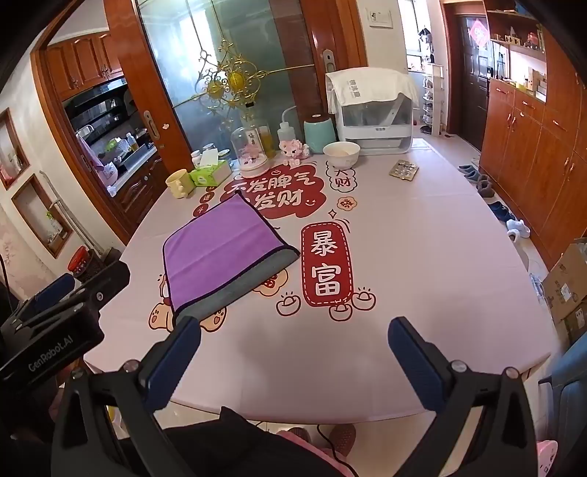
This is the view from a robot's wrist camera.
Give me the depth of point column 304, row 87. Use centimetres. Estimated at 67.8 cm.
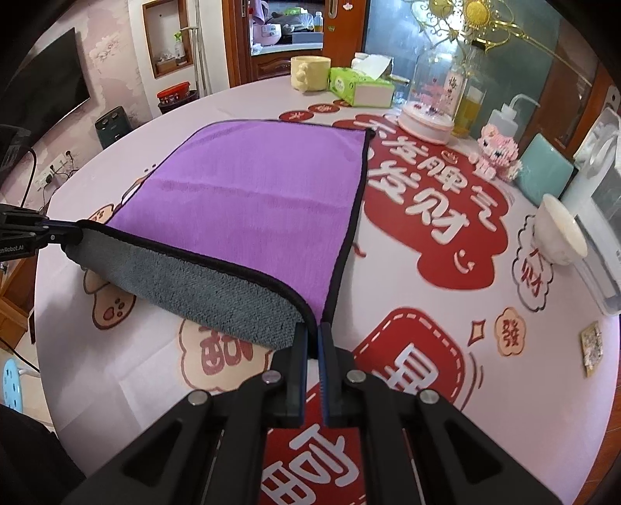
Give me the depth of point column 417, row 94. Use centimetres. Estimated at 32.0 cm.
